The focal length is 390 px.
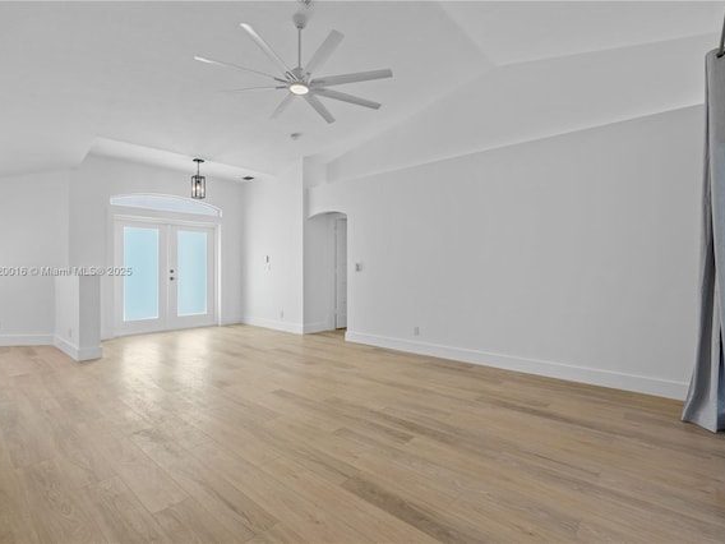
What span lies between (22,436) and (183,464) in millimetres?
1434

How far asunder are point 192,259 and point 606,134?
7.34 metres

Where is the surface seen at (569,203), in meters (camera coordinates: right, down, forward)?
(2.26, -0.74, 4.15)

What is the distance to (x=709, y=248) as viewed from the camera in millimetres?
2916

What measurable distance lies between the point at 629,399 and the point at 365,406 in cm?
245

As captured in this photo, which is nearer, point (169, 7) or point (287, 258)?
point (169, 7)

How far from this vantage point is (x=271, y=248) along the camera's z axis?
7.86 metres

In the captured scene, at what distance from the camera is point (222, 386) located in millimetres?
4084

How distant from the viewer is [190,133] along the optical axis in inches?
212

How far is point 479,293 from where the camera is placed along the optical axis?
4870 millimetres

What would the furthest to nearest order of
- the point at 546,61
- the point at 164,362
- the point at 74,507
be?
the point at 164,362 > the point at 546,61 > the point at 74,507

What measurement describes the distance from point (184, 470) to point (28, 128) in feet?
14.7

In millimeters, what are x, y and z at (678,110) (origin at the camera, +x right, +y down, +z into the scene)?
(2922, -1493, 3494)

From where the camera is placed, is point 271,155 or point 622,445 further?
point 271,155

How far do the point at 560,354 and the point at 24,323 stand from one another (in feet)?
25.6

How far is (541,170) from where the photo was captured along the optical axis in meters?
4.35

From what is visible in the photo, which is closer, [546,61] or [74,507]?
[74,507]

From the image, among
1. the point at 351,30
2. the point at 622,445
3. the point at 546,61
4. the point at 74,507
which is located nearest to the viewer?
the point at 74,507

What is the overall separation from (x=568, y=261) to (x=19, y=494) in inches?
187

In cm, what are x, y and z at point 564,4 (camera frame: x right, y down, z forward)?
(173, -229, 327)

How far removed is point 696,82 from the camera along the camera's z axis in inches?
136

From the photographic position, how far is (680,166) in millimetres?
3464

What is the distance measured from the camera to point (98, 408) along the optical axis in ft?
11.4
